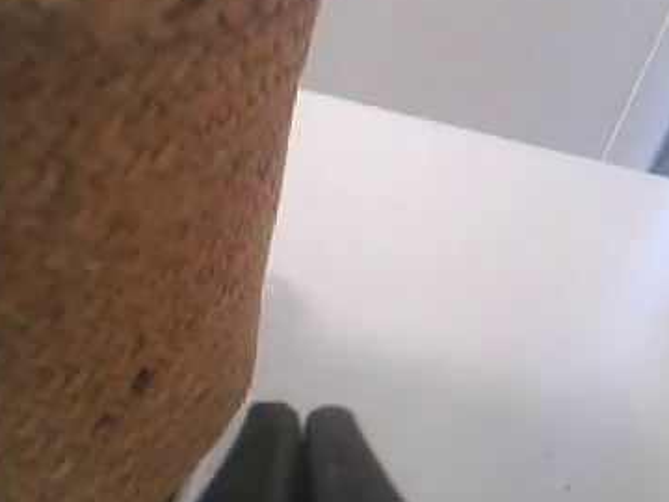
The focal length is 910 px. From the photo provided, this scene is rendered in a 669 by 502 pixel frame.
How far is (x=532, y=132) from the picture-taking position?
111.1 cm

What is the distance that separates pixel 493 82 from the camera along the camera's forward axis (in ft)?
3.520

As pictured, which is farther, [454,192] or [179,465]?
[454,192]

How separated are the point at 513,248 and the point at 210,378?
31.9 cm

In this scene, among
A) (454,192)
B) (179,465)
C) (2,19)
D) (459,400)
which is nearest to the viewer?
(2,19)

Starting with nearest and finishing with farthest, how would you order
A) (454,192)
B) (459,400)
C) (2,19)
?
(2,19)
(459,400)
(454,192)

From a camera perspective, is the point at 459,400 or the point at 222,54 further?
the point at 459,400

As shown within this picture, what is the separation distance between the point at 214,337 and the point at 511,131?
867mm

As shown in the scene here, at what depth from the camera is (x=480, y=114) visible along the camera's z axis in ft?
3.599

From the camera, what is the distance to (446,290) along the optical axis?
1.748ft

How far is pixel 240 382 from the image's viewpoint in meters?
0.364

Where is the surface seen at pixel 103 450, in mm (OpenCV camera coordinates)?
(-69, 60, 273)

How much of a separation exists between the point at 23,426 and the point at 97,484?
0.142ft

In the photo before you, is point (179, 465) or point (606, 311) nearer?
point (179, 465)

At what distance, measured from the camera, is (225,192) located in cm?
25.5

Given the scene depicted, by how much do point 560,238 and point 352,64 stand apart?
0.518 metres

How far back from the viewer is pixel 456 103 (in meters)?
1.089

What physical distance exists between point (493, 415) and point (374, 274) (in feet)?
0.384

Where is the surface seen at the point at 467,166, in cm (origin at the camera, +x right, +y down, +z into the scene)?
(9.7, -6.2, 67.1)

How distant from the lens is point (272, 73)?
0.231 meters

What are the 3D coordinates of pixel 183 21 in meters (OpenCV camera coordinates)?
(-0.030, -0.046, 0.182)

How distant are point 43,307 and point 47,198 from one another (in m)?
0.035

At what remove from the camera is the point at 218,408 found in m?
0.345
